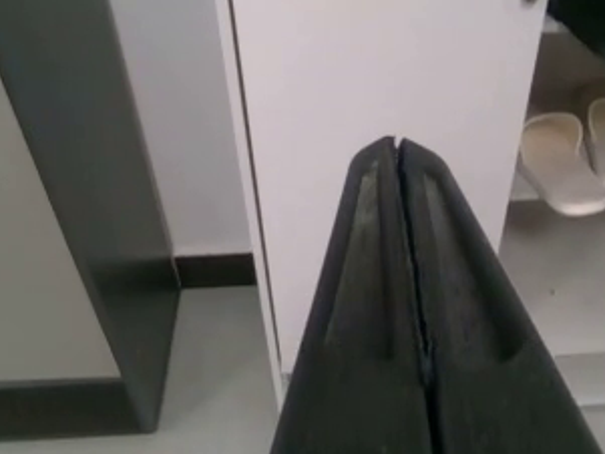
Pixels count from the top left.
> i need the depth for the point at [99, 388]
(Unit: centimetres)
It's about 77.2 centimeters away.
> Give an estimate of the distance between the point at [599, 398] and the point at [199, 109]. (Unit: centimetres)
approx 61.4 centimeters
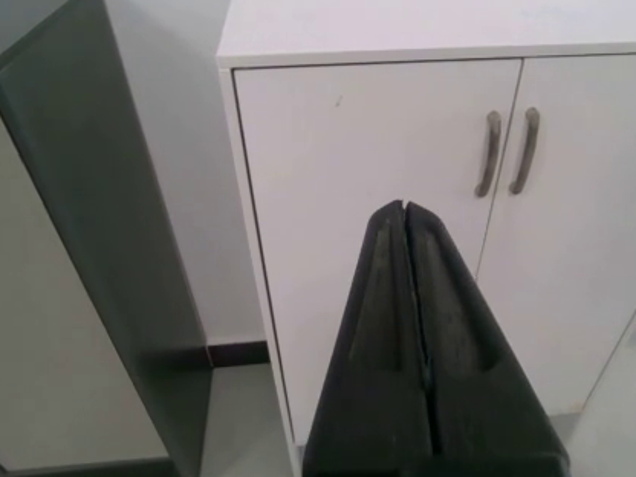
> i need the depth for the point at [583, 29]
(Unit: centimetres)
It's about 40.7 centimeters away.
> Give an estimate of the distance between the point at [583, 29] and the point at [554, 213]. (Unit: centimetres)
approx 17.8 centimeters
